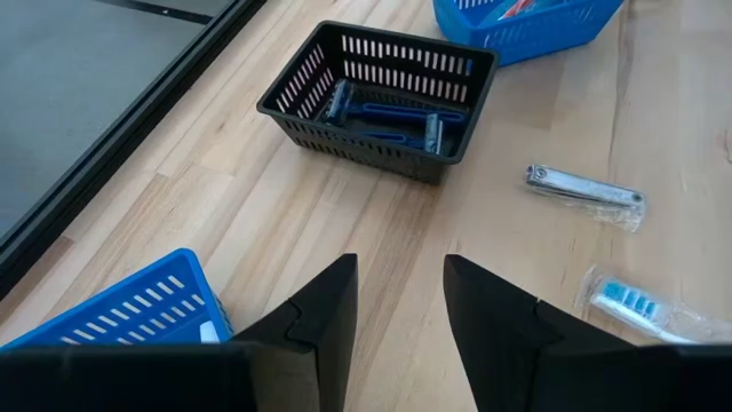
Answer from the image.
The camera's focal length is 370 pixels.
hmm, the black basket near (407,70)... left of my hand or right? right
Give the along-axis distance from the fingertip plane to the blue bin near (538,33). 249 mm
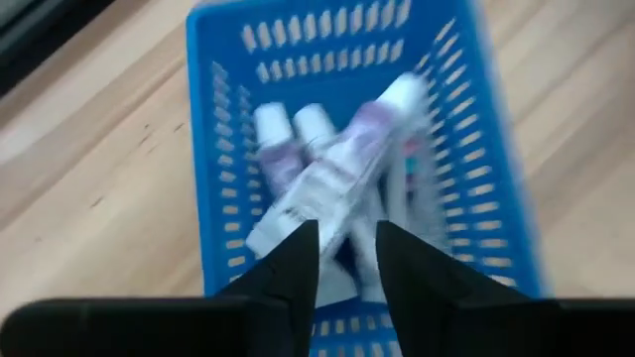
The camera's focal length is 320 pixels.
hmm, the blue bin near (299,53)... left of my hand or right? left
Give the along-axis distance from the fingertip plane to the blue bin near (299,53). 76 mm
